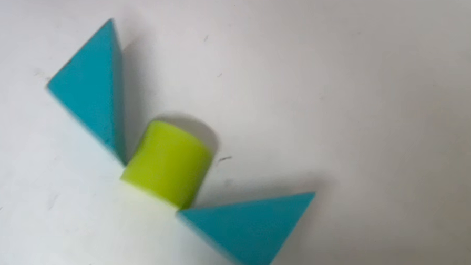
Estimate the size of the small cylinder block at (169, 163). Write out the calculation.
Physical size ≈ 3.1 cm
Edges: (152, 196), (187, 131)
Size in the image = √((187 − 152)² + (196 − 131)²) = 74 px
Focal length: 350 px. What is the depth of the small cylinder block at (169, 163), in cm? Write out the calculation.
Depth = focal length × physical size ÷ size in the image = 350 × 3.1 ÷ 74 = 14.7 cm
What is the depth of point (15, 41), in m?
0.181
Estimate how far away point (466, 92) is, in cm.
19.0
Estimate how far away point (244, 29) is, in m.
0.190
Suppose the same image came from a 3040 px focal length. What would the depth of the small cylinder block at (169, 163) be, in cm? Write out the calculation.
Depth = focal length × physical size ÷ size in the image = 3040 × 3.1 ÷ 74 = 127.4 cm
